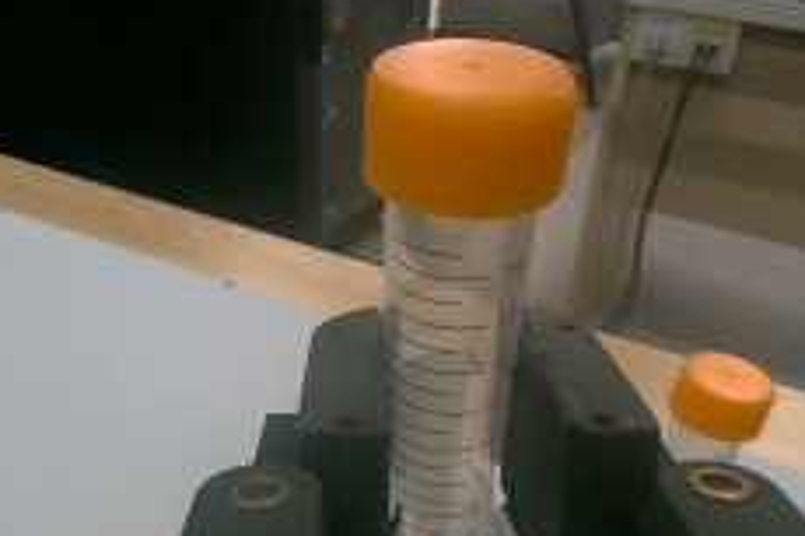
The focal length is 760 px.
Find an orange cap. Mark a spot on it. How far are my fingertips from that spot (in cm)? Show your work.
Where the fingertips would meet: at (451, 426), depth ≈ 11.2 cm
Orange cap: at (470, 99), depth ≈ 6.1 cm
Ahead = object depth − fingertip depth = 6.1 − 11.2 = -5.1 cm
Right of the fingertips ≈ -0.2 cm
Down from the fingertips ≈ -2.9 cm
Straight-line distance = √(ahead² + right² + down²) = √((-5.1)² + (-0.2)² + (-2.9)²) = 5.9 cm
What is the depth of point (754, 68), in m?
1.258
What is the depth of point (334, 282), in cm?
50.3
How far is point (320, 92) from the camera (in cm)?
159.4
